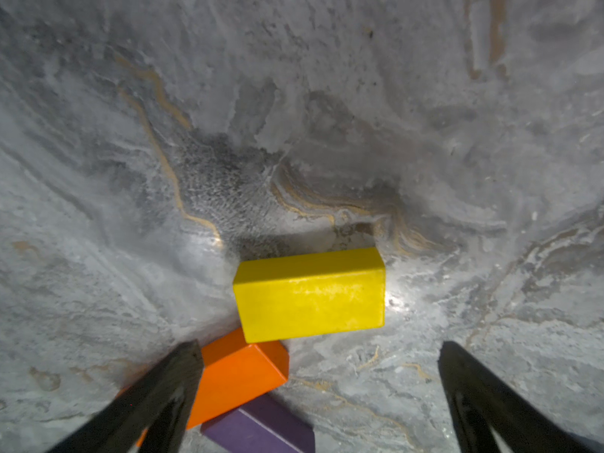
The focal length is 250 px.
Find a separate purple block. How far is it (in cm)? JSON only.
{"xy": [258, 428], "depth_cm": 13.0}
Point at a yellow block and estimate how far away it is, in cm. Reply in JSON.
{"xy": [319, 293], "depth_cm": 10.0}
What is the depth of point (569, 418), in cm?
16.8
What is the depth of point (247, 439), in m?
0.132
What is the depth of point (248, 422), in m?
0.128
